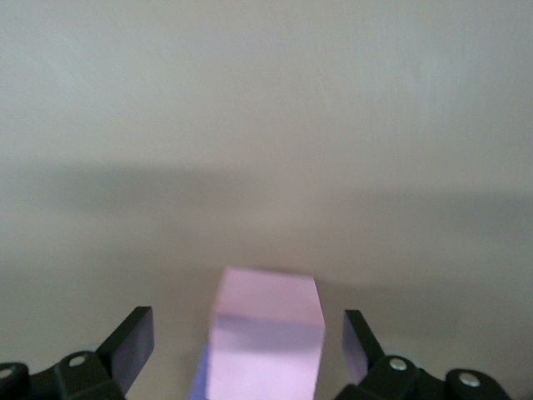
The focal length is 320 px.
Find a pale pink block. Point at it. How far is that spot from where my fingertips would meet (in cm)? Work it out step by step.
Where the fingertips would meet: at (248, 325), depth: about 16.4 cm
Pale pink block: at (267, 328), depth: about 17.1 cm
Forward = object depth - fingertip depth = 17.1 - 16.4 = 0.7 cm
Right of the fingertips: about 1.0 cm
Down from the fingertips: about 0.4 cm
Distance = sqrt(forward^2 + right^2 + down^2) = sqrt(0.7^2 + 1.0^2 + 0.4^2) = 1.3 cm
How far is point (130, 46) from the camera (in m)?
0.204
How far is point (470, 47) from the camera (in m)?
0.198
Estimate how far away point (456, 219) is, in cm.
22.1
